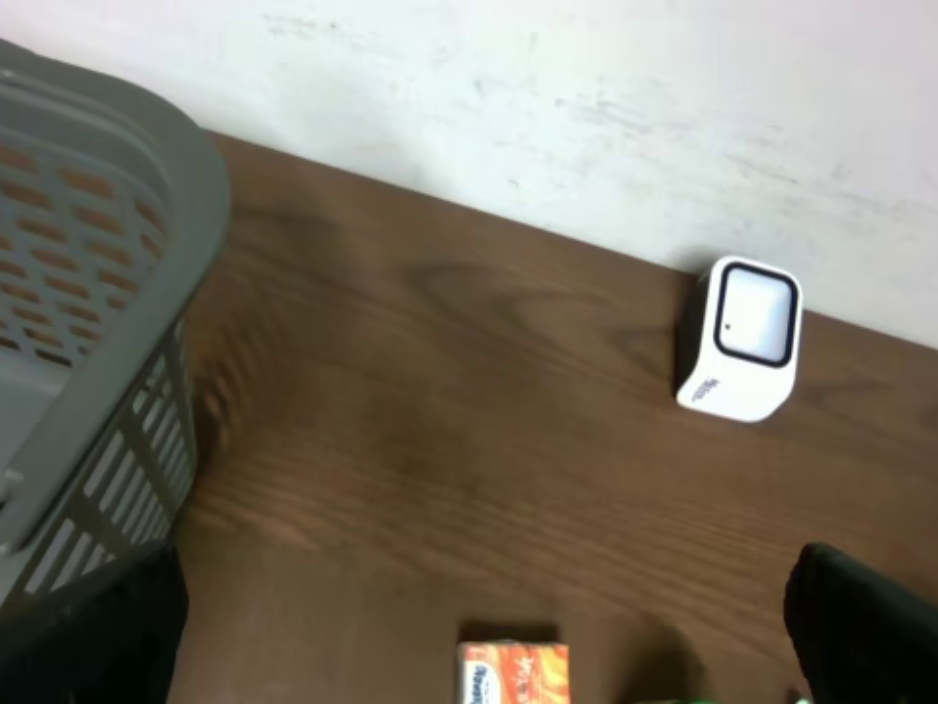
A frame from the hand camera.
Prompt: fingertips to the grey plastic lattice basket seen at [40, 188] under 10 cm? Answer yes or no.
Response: no

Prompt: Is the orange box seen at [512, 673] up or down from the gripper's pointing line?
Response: down

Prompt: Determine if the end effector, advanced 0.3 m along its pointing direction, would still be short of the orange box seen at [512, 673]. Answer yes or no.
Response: no

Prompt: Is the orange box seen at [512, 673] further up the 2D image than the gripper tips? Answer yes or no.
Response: no

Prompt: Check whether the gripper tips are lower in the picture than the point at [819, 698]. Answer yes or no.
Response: no

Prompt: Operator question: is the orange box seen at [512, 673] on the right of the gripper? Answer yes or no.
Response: yes

